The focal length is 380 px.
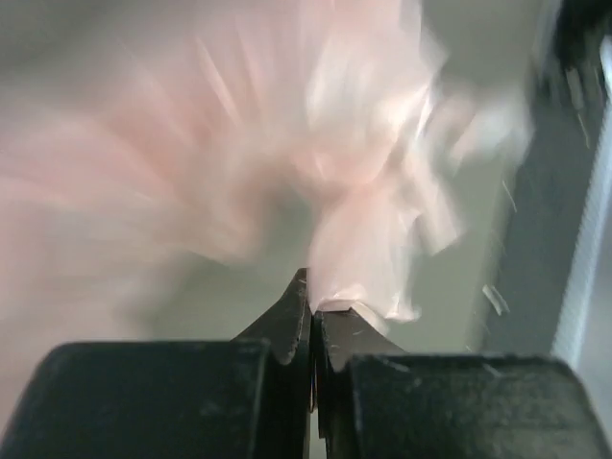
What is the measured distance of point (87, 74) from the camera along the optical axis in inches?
12.60

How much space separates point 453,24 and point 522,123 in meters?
0.14

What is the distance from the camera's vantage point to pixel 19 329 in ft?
1.01

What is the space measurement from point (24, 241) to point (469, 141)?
0.43 meters

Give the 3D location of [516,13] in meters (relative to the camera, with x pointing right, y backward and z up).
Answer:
(0.238, -0.417, 0.244)

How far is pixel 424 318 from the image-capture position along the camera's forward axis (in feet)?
1.33

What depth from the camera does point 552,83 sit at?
426 millimetres

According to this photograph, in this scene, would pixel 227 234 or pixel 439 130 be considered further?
pixel 439 130

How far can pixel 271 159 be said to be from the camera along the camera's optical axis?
0.34 meters

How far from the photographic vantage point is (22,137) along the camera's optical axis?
30.8 cm

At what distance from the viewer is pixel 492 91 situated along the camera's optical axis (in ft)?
1.36

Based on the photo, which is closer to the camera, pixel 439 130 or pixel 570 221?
pixel 439 130

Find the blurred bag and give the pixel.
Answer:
(364, 239)

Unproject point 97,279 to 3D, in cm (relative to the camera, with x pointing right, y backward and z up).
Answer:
(-17.8, -32.1, -4.3)

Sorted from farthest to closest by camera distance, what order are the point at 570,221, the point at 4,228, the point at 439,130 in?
the point at 570,221
the point at 439,130
the point at 4,228

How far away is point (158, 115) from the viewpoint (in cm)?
33.0

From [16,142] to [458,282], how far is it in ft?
1.44

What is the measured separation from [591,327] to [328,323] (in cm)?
51.3
